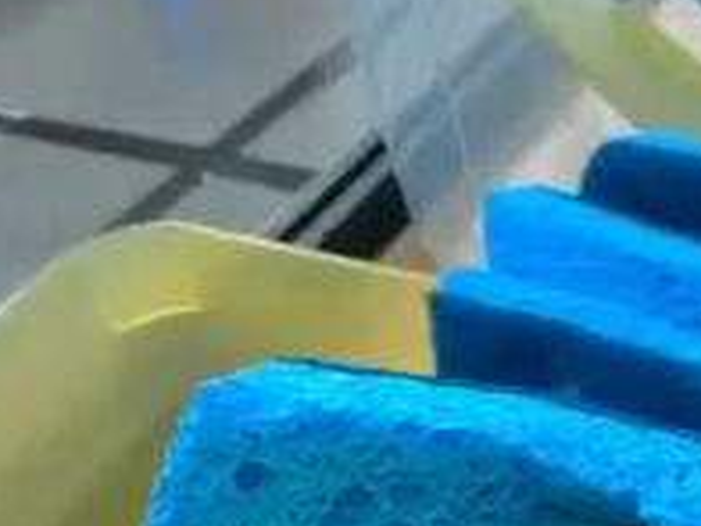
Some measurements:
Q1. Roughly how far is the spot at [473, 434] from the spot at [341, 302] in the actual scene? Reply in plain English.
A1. Going straight from the spot at [473, 434] to the spot at [341, 302] covers 13 cm.

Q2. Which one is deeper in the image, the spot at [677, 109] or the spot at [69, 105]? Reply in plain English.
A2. Of the spot at [69, 105] and the spot at [677, 109], the more distant from the viewpoint is the spot at [69, 105].

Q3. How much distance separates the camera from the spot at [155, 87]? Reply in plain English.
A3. The camera depth at the spot at [155, 87] is 259 cm.

